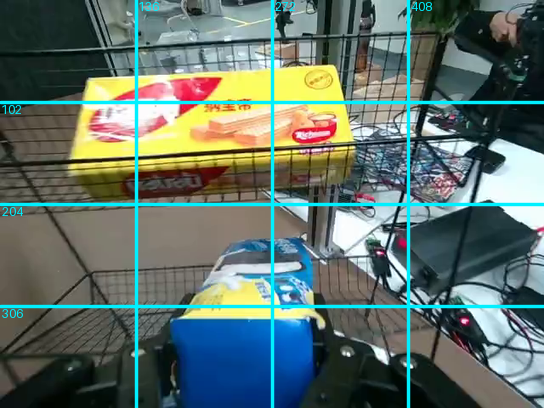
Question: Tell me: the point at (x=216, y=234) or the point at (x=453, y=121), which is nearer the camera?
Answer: point at (x=216, y=234)

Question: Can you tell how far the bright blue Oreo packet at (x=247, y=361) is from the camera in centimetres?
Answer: 11.2

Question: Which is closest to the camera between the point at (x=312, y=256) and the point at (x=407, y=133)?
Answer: point at (x=312, y=256)

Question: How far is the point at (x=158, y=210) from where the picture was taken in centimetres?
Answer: 77.9

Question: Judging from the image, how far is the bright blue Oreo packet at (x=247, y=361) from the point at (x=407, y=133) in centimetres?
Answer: 103.3

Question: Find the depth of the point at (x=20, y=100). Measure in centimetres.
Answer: 126.2

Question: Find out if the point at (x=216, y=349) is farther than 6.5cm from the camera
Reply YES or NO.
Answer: YES

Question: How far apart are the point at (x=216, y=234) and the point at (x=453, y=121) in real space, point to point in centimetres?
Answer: 83.2

